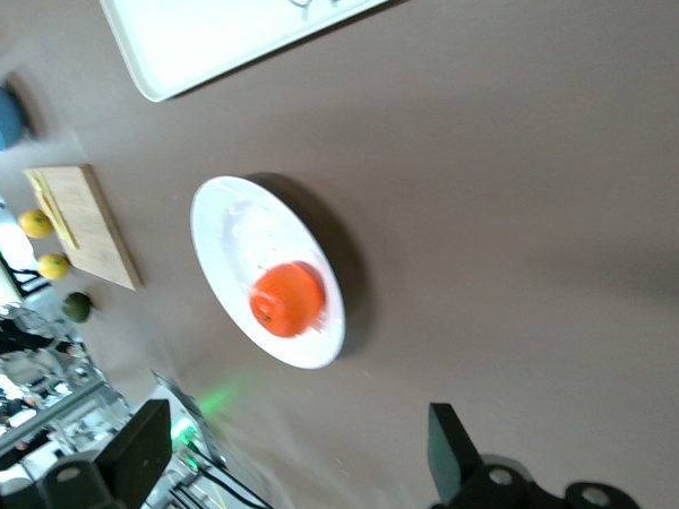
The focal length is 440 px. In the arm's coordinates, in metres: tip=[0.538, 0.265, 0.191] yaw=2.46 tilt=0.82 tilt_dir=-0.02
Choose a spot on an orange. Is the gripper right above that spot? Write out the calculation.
Orange: at (288, 295)
Where the gripper would land: (502, 218)
Gap right in the picture ≈ -0.165 m
Gap up in the picture ≈ -0.121 m
Picture right, in the arm's axes = (cos(yaw), sin(yaw)) = (cos(2.46), sin(2.46)) = (-0.777, 0.630)
Picture up, in the arm's axes = (-sin(yaw), cos(yaw)) = (-0.630, -0.777)
Move = gap right · picture right + gap up · picture up = -0.165 · (-0.777, 0.630) + (-0.121) · (-0.630, -0.777) = (0.204, -0.010) m
Target = tip + move = (0.538, 0.265) + (0.204, -0.010) = (0.742, 0.255) m
Length of the move = √(0.204² + (-0.010)²) = 0.204 m
Lined up (within 0.02 m)? 0.204 ≥ 0.02, so no
